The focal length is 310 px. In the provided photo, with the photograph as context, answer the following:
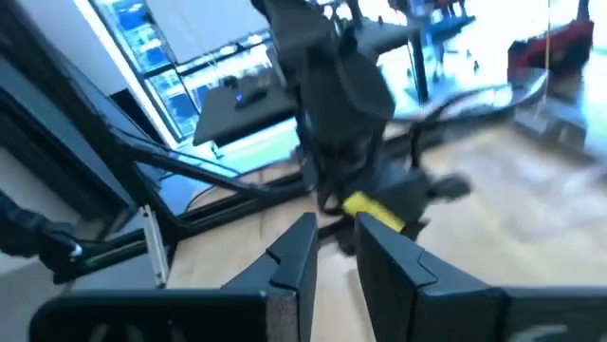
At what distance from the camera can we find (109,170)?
548 millimetres

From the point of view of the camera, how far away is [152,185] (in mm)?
600

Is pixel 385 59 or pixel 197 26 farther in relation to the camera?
pixel 197 26

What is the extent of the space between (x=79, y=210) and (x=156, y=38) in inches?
68.82

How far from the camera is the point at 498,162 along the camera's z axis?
0.544m

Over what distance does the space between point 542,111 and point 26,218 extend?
1.013 metres

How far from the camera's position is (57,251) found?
2.098 ft

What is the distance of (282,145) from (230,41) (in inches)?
99.97

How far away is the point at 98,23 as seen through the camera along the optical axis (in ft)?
9.218

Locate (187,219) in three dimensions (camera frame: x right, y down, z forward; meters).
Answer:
(-0.271, 0.105, 0.676)

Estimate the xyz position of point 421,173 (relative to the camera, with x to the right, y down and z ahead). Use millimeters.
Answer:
(83, 1, 228)

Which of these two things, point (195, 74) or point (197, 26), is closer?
point (197, 26)

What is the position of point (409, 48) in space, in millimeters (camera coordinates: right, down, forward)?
(320, -397, 987)

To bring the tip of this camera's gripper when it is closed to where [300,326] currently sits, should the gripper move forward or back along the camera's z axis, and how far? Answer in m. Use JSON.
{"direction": "back", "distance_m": 0.050}

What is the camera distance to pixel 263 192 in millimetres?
637

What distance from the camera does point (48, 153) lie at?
2271mm

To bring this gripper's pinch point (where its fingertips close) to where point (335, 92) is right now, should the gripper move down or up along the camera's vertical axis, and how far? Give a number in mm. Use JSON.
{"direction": "up", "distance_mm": 73}

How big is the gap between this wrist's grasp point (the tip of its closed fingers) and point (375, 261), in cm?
2.8

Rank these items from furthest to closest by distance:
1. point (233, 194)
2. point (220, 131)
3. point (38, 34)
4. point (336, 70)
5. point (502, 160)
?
point (220, 131) > point (233, 194) > point (502, 160) > point (38, 34) > point (336, 70)

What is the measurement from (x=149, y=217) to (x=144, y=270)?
115mm

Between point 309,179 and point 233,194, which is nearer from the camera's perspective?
point 309,179

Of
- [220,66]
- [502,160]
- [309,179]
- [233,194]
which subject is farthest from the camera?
[220,66]

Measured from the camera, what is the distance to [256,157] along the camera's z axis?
33.10 inches

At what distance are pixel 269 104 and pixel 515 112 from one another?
2.245ft

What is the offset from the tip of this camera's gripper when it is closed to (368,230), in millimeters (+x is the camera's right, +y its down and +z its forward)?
(6, -2, -20)

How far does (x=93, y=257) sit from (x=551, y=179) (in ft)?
2.962

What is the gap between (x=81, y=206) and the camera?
2598 mm
